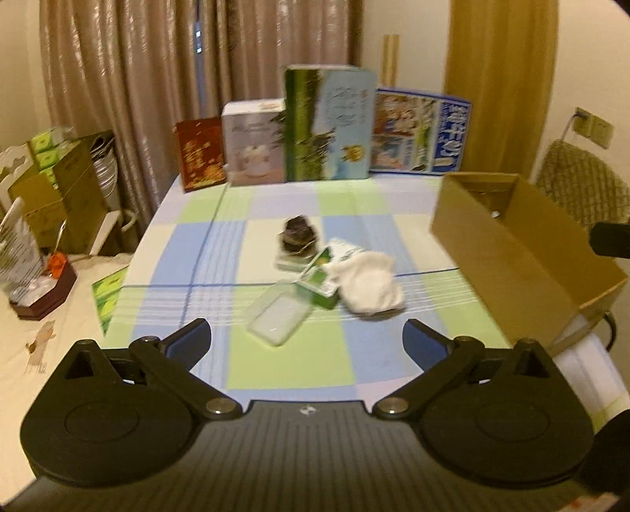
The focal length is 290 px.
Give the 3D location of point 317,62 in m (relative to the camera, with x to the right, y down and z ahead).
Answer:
(0.055, -0.965, 1.293)

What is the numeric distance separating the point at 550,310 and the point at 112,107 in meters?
1.79

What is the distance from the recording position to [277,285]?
0.43 metres

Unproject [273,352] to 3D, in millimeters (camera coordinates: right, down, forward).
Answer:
(-41, 125, 342)

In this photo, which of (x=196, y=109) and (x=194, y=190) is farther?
(x=196, y=109)

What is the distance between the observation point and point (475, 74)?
2.109ft

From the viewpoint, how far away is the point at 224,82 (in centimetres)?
124.7

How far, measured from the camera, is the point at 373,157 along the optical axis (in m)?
0.70

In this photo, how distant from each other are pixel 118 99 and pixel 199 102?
0.45 metres

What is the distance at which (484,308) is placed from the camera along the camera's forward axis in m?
0.39

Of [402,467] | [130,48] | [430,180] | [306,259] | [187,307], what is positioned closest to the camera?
[402,467]

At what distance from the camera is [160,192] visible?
1.54m

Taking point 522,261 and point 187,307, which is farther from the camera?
point 187,307

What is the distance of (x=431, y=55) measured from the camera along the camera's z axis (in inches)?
27.18

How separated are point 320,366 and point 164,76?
5.001ft

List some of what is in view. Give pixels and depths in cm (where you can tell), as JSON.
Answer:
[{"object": "cardboard box", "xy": [496, 252], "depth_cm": 35.2}, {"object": "clear plastic tray", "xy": [278, 317]}, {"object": "white cloth", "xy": [368, 282], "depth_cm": 37.2}, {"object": "green-white carton", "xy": [321, 278], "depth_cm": 40.4}]

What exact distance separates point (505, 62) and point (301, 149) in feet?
2.36

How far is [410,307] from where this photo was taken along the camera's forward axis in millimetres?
399
